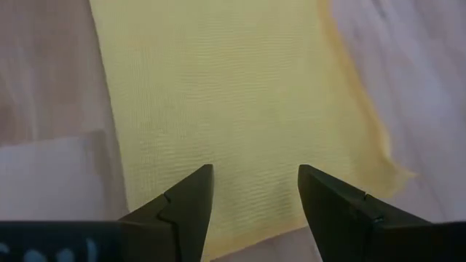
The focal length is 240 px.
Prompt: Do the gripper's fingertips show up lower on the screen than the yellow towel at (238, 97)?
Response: yes

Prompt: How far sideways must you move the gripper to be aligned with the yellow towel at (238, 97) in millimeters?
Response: left by 8 mm

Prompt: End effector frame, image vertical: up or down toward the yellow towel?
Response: up

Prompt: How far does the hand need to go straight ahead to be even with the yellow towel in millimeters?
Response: roughly 37 mm

